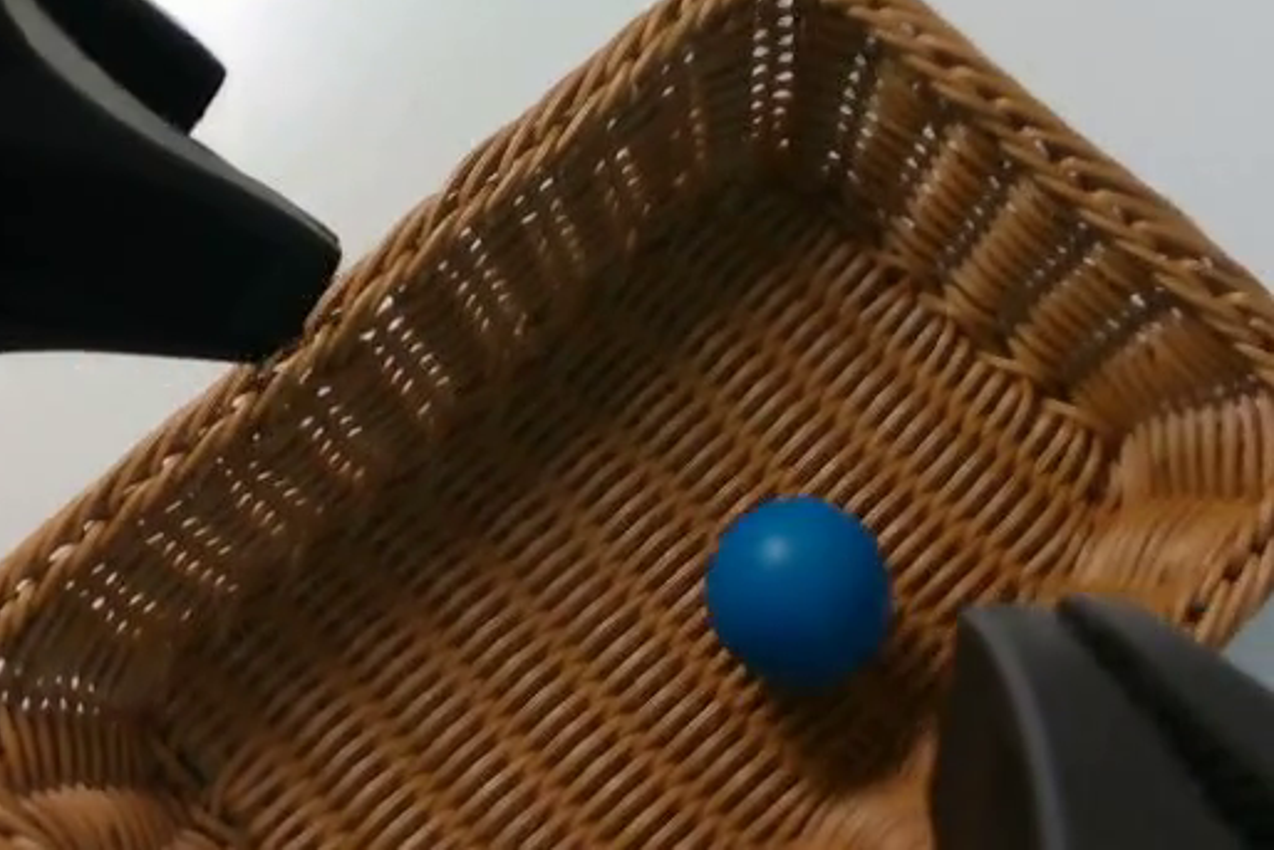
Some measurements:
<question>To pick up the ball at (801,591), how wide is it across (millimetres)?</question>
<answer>43 millimetres</answer>
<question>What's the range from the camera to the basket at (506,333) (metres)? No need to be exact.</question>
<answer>0.41 metres</answer>
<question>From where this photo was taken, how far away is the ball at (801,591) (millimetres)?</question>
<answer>354 millimetres</answer>
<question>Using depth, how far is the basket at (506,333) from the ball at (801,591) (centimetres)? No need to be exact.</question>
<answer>11 centimetres</answer>
